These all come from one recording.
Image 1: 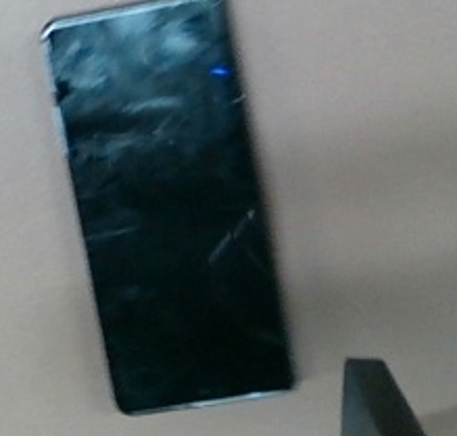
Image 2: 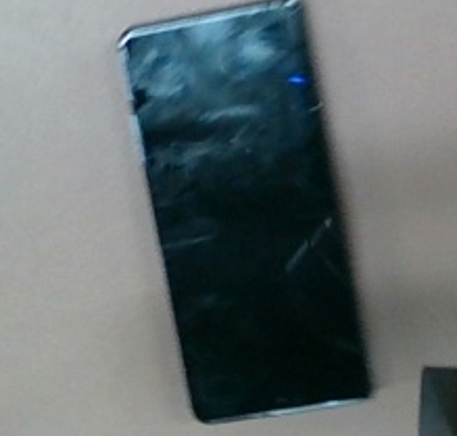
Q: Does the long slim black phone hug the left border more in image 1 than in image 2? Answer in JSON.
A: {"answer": "yes"}
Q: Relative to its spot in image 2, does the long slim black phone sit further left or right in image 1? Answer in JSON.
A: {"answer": "left"}
